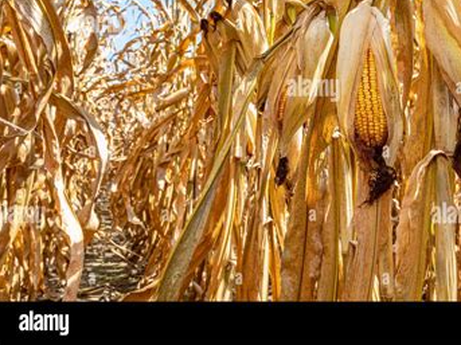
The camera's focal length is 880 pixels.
So how far away from us is the ear of corn seen at column 368, row 82 in this picture (metres)? Just the number. 1.18
The spot at pixel column 280, row 91 or the spot at pixel column 381, row 39: which one is farther away from the camera? spot at pixel column 280, row 91
So how far away from us is the spot at pixel column 245, row 12 in this picture (metres)? Just the number. 1.67
From the camera, how far is the spot at pixel column 178, row 265 (metres)? Just the number. 1.24
How much is the distance from the ear of corn seen at column 368, row 82 to the spot at pixel column 280, row 91 (metres)? Just the number. 0.24
